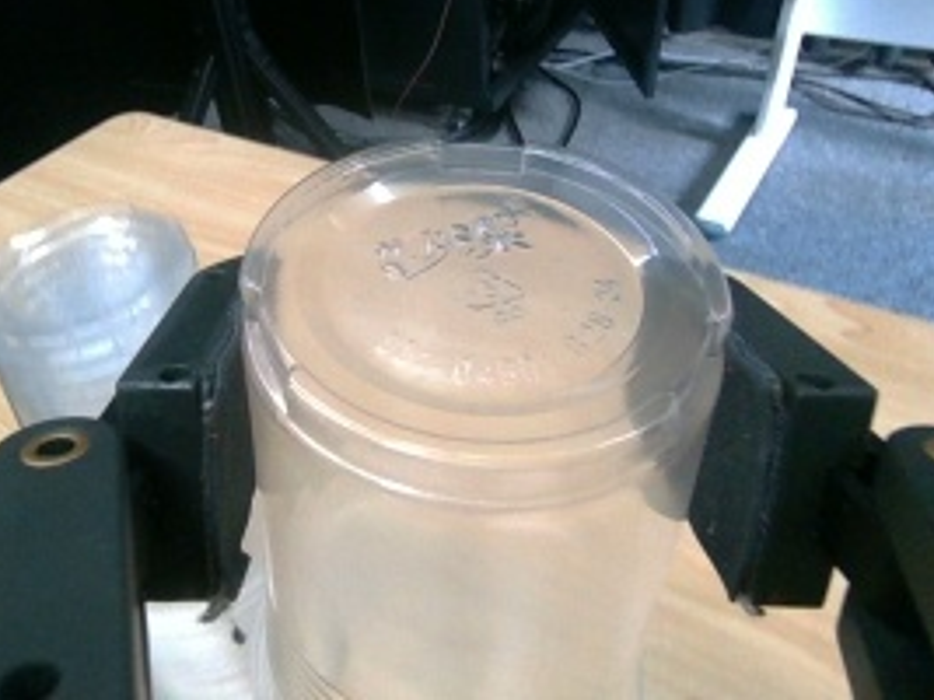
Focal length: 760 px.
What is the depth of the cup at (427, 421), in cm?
7.8
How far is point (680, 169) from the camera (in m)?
1.59
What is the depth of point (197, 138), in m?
0.61
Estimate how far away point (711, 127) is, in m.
1.69
